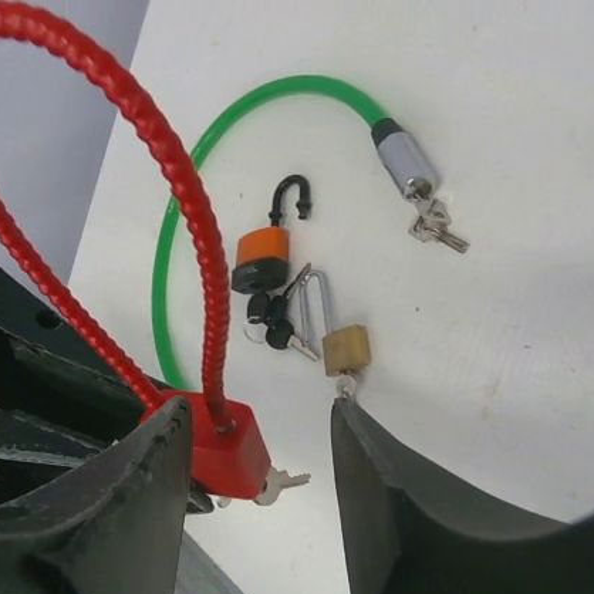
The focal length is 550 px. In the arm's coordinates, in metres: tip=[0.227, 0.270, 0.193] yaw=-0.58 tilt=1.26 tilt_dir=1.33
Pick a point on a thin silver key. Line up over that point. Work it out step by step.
Thin silver key: pixel (280, 479)
Spot straight below the gripper: (526, 438)
Error right in the picture ≈ -0.031 m
Error up in the picture ≈ -0.019 m
Picture right, in the arm's axes = (cos(yaw), sin(yaw)) = (cos(-0.58), sin(-0.58)) = (0.836, -0.548)
Picture up, in the arm's axes = (-sin(yaw), cos(yaw)) = (0.548, 0.836)
Move = error right × picture right + error up × picture up = -0.031 × (0.836, -0.548) + (-0.019) × (0.548, 0.836) = (-0.036, 0.001) m
New position = tip + move = (0.227, 0.270) + (-0.036, 0.001) = (0.191, 0.271) m
Length of the move = √((-0.036)² + 0.001²) = 0.036 m
Lined up before moving (within 0.02 m)? 0.036 ≥ 0.02, so no
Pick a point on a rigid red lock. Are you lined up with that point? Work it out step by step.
Rigid red lock: pixel (232, 462)
Spot straight below the gripper: (526, 438)
Error right in the picture ≈ -0.017 m
Error up in the picture ≈ -0.014 m
Picture right, in the arm's axes = (cos(yaw), sin(yaw)) = (cos(-0.58), sin(-0.58)) = (0.836, -0.548)
Picture up, in the arm's axes = (-sin(yaw), cos(yaw)) = (0.548, 0.836)
Move = error right × picture right + error up × picture up = -0.017 × (0.836, -0.548) + (-0.014) × (0.548, 0.836) = (-0.022, -0.002) m
New position = tip + move = (0.227, 0.270) + (-0.022, -0.002) = (0.205, 0.268) m
Length of the move = √((-0.022)² + (-0.002)²) = 0.022 m
Lined up (within 0.02 m)? 0.022 ≥ 0.02, so no
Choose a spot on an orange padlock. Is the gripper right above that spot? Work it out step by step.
Orange padlock: pixel (263, 249)
Spot straight below the gripper: (526, 438)
Error right in the picture ≈ -0.161 m
Error up in the picture ≈ 0.141 m
Picture right, in the arm's axes = (cos(yaw), sin(yaw)) = (cos(-0.58), sin(-0.58)) = (0.836, -0.548)
Picture up, in the arm's axes = (-sin(yaw), cos(yaw)) = (0.548, 0.836)
Move = error right × picture right + error up × picture up = -0.161 × (0.836, -0.548) + 0.141 × (0.548, 0.836) = (-0.057, 0.206) m
New position = tip + move = (0.227, 0.270) + (-0.057, 0.206) = (0.170, 0.476) m
Length of the move = √((-0.057)² + 0.206²) = 0.214 m
Lined up (within 0.02 m)? 0.214 ≥ 0.02, so no
